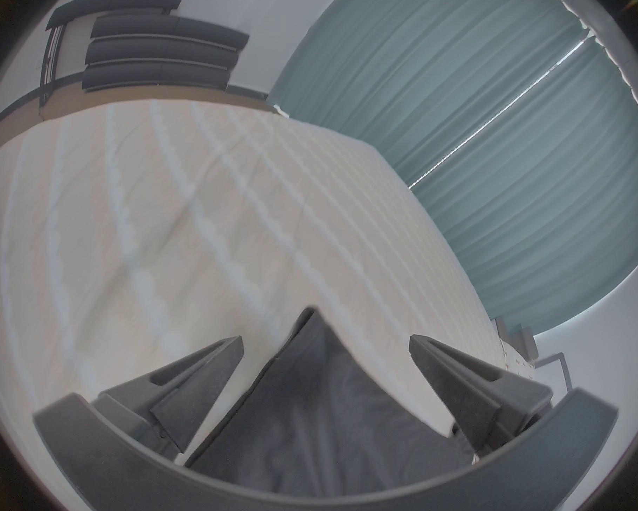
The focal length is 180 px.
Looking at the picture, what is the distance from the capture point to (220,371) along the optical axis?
0.07 m

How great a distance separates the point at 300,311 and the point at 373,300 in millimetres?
125

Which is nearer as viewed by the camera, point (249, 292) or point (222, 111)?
point (249, 292)

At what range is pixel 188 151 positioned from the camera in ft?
0.63

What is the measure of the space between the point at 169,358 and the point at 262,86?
7.446ft

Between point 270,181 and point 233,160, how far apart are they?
6.4 centimetres

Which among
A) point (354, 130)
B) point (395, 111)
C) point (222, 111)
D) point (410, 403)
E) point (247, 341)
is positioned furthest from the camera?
point (354, 130)

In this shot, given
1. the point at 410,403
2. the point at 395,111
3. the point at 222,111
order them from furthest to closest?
1. the point at 395,111
2. the point at 222,111
3. the point at 410,403

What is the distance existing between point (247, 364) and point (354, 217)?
302 mm

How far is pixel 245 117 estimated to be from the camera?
1.031 feet

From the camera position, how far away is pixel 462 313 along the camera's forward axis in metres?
0.50

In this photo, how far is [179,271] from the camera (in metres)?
0.13

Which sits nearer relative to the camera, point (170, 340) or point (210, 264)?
point (170, 340)

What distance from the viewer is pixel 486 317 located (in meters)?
0.81

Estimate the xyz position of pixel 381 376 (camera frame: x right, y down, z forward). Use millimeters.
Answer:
(78, 154, 199)

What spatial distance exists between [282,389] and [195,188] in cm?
22.2

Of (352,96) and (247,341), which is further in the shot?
(352,96)

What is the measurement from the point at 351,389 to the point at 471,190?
1.35m

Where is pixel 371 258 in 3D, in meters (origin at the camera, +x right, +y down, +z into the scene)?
(0.092, 0.005, 0.312)

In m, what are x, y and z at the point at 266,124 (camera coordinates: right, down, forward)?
(-0.120, -0.294, 0.347)

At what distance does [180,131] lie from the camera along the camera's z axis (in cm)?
19.6

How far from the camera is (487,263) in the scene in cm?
101.4

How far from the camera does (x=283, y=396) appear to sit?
0.13m
